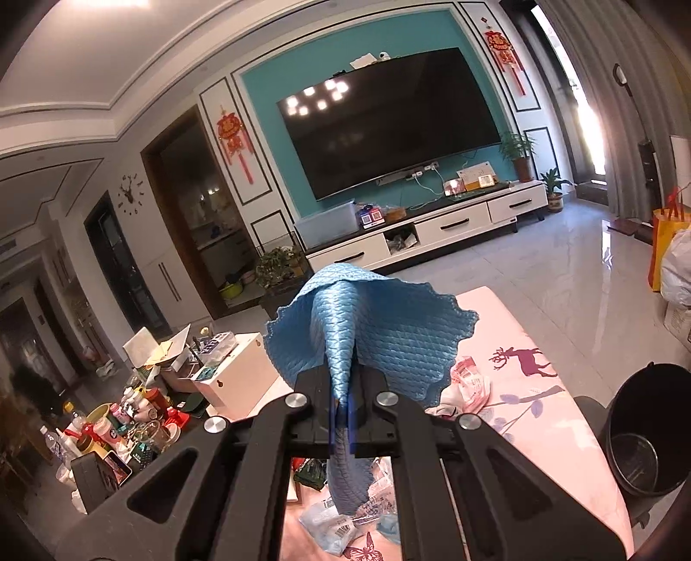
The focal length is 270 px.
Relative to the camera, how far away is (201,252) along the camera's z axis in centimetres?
308.1

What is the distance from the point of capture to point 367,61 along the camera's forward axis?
170.1 cm

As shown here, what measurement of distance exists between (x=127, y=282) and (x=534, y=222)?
5157 millimetres

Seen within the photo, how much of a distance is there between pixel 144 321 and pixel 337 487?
4.61m

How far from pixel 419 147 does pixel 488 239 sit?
3.065ft

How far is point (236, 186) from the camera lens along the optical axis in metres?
2.25

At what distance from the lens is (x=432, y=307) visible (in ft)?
0.42

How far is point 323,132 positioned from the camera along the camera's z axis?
1954 mm

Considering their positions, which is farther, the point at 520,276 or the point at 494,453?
the point at 520,276

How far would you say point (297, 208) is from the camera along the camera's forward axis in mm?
2280

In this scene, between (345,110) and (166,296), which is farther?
(166,296)

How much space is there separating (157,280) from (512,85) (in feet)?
14.85

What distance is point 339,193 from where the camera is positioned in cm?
213.8

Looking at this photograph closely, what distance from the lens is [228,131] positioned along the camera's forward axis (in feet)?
6.71

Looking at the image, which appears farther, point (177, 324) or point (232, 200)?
point (177, 324)

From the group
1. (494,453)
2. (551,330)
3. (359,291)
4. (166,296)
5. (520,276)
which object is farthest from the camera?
(166,296)

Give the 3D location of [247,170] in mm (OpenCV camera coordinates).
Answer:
(-876, -1003, 2184)

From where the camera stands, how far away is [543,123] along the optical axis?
1.66m

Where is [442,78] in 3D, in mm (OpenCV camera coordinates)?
(841, -1696, 1645)

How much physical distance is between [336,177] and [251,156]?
0.82 meters

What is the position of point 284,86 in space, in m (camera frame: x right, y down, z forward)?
(-0.516, -1.706, 1.856)

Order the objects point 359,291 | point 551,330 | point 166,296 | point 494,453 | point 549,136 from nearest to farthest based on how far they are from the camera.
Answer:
1. point 494,453
2. point 359,291
3. point 551,330
4. point 549,136
5. point 166,296

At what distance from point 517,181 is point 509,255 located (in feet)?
2.81
